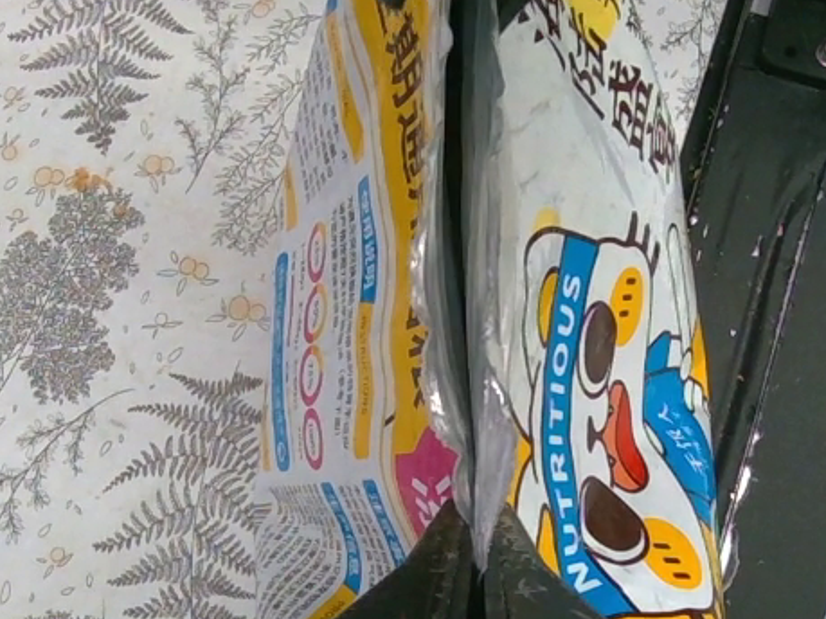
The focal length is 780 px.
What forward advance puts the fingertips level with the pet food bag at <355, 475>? approx. 3.2 centimeters
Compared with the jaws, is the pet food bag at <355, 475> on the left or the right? left
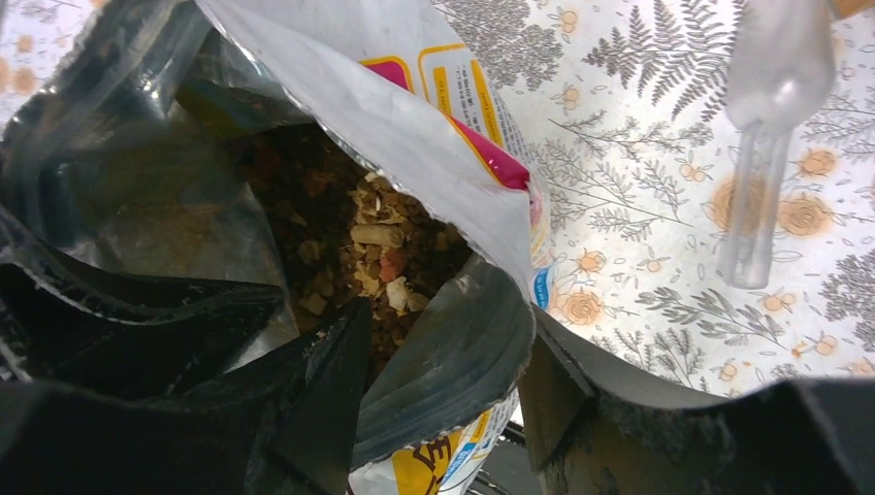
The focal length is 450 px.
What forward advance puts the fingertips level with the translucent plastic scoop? approx. 22.6 centimeters
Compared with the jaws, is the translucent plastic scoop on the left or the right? right
